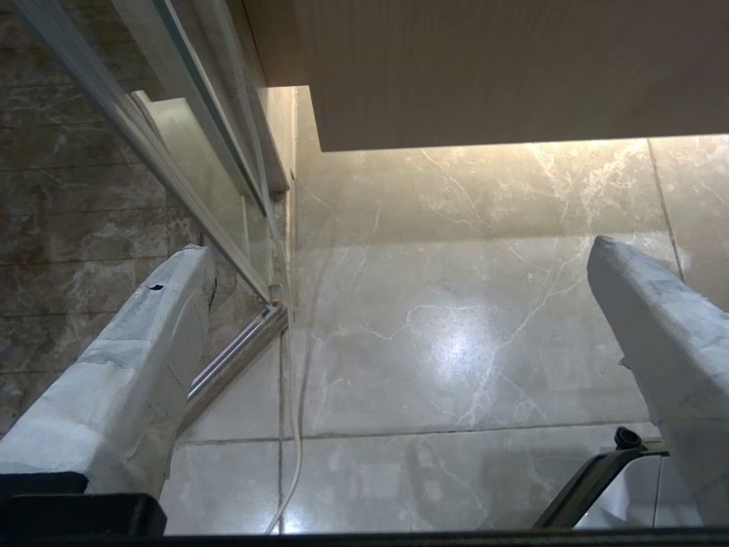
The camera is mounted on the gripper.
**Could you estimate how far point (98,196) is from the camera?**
about 26.0 in

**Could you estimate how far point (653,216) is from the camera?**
about 27.2 in

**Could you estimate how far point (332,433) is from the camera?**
about 23.2 in

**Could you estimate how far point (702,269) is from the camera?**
about 26.3 in

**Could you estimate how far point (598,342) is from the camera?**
about 24.9 in

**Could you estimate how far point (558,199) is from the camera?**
about 27.4 in

